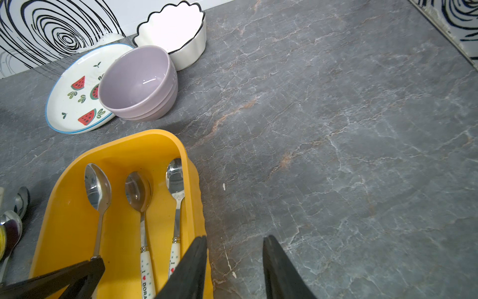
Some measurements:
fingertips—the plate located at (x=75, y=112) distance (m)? 0.403 m
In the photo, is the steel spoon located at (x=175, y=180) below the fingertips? no
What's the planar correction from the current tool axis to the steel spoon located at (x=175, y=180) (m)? 0.077 m to the left, 0.040 m down
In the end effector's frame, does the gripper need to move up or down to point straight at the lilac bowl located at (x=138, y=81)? up
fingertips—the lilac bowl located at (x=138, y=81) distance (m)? 0.291 m
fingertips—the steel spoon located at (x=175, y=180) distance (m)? 0.141 m
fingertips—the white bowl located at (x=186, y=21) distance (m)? 0.395 m
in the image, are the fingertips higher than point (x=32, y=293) yes
